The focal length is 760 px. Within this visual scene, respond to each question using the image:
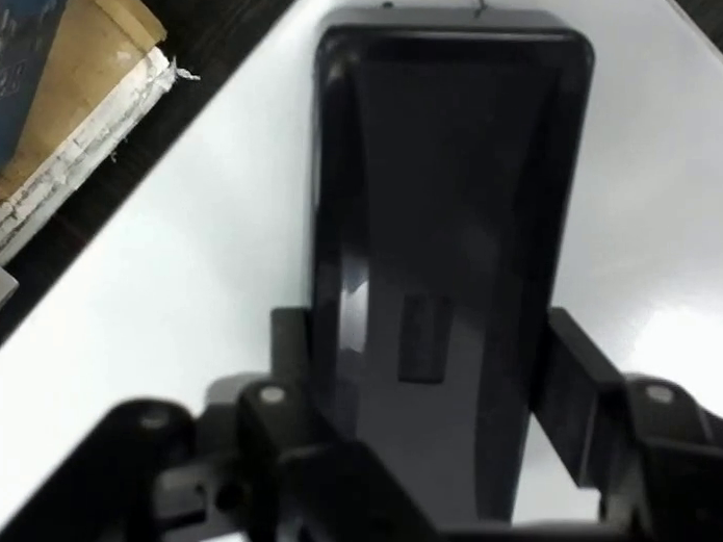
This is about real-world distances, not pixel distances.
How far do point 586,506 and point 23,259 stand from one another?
46.66 inches

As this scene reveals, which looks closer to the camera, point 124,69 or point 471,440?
point 471,440

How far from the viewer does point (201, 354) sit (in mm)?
188

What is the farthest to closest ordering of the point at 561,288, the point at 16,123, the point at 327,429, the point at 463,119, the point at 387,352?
the point at 16,123 > the point at 561,288 > the point at 387,352 > the point at 463,119 > the point at 327,429

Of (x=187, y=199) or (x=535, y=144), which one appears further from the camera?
(x=187, y=199)

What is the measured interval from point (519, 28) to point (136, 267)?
100 mm

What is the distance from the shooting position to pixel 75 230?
47.12 inches

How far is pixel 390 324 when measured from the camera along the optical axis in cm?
15.7

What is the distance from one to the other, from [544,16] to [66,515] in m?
0.121

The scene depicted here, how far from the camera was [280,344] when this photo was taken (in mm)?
145

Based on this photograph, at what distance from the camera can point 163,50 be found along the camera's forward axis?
108.2 centimetres

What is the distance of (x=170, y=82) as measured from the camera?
1.056 m

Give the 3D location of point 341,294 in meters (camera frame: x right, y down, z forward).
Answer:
(-0.004, 0.005, 0.154)

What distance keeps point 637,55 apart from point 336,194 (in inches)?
2.70

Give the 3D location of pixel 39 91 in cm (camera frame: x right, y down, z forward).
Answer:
(-45.6, -25.5, 103.9)

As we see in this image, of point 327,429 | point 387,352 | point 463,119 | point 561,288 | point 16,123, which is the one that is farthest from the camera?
point 16,123

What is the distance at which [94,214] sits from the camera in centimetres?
118.3

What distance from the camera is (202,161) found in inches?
6.59

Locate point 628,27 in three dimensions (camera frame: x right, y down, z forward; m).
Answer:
(0.053, -0.048, 0.159)

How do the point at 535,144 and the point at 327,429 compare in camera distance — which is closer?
the point at 327,429

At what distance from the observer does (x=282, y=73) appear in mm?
160

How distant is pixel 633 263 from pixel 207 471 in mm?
112
